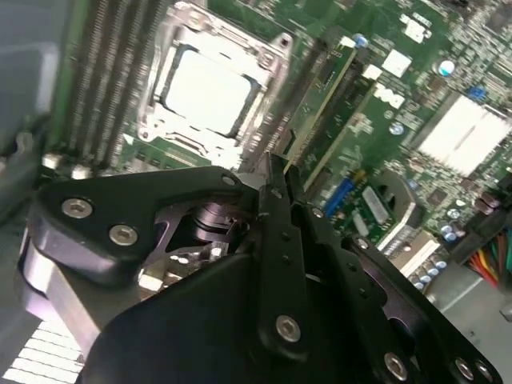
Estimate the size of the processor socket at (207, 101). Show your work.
True span ≈ 8.4 cm
Endpoints: (192, 151), (232, 25)
Span in the image = sqrt((232 - 192)^2 + (151 - 25)^2) = 132 px
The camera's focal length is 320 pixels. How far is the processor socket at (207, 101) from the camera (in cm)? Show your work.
Depth = focal length * true span / span in the image = 320 * 8.4 / 132 = 20.4 cm
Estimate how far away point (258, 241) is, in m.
0.09
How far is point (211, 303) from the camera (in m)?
0.07
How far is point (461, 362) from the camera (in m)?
0.08
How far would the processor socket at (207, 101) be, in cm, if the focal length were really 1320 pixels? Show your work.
Depth = focal length * true span / span in the image = 1320 * 8.4 / 132 = 84.0 cm
